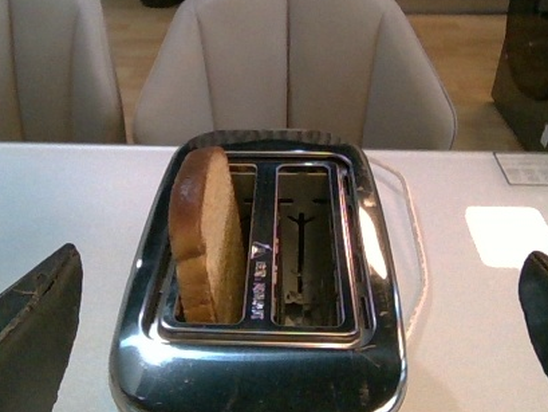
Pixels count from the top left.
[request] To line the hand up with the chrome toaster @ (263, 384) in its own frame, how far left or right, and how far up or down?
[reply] The gripper should go 0.2 inches to the left and 6.1 inches down.
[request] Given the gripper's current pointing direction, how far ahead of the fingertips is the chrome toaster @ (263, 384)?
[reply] The chrome toaster @ (263, 384) is 3.4 inches ahead.
